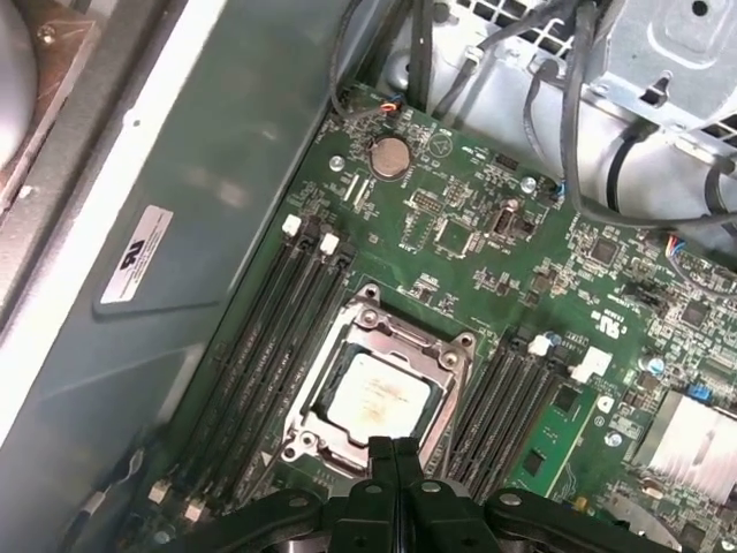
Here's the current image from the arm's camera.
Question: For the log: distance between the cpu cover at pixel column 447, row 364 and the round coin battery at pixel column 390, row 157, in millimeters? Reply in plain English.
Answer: The cpu cover at pixel column 447, row 364 and the round coin battery at pixel column 390, row 157 sit about 109 millimeters from each other.

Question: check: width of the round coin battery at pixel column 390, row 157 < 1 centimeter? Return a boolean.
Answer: False

